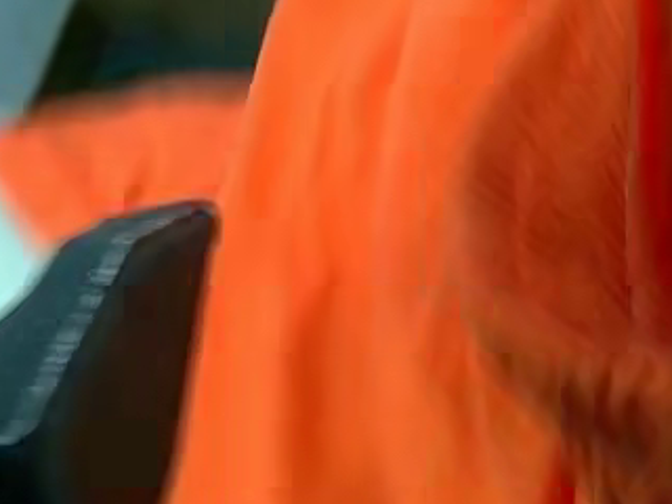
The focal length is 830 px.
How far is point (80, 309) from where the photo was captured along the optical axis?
7.4 centimetres

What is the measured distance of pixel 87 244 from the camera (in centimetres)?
8.4

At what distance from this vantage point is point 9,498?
0.213 ft

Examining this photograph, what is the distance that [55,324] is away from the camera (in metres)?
0.073

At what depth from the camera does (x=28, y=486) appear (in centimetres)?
6.5

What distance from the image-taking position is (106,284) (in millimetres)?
76

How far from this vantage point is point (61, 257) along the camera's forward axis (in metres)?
0.082
